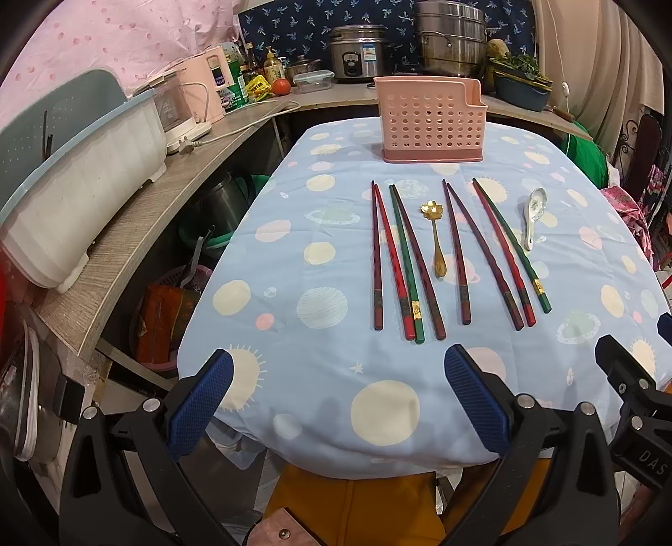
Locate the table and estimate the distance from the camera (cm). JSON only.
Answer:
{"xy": [293, 261], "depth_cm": 28.5}

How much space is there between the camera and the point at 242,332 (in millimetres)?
235

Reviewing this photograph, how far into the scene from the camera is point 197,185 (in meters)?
0.354

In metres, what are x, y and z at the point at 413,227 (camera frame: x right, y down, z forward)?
(0.091, -0.052, 0.291)

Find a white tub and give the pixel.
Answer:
[75,189]

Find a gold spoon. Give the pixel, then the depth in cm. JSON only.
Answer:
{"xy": [437, 234], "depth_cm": 27.8}

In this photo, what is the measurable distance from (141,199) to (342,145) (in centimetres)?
40.2

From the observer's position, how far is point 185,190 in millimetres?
327

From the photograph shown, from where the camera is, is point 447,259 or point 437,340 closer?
point 437,340

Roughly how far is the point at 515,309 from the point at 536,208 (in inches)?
7.43

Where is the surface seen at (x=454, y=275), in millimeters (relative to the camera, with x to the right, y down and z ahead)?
(118, 3, 239)

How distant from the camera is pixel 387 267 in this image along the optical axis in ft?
0.851

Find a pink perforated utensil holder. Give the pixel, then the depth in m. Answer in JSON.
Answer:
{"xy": [430, 122], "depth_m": 0.338}

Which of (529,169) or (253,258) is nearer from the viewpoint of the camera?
(253,258)

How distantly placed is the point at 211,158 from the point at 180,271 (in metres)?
0.335

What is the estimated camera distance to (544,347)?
170 mm

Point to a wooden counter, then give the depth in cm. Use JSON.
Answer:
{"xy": [125, 234], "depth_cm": 28.0}

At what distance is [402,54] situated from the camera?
882 millimetres

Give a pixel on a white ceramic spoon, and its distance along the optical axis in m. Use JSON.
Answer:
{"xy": [534, 216], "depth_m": 0.272}

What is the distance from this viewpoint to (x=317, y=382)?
194mm

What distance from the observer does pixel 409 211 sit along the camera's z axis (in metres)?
0.312

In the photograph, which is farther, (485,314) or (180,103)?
(180,103)

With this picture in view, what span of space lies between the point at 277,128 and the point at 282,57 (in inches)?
22.55
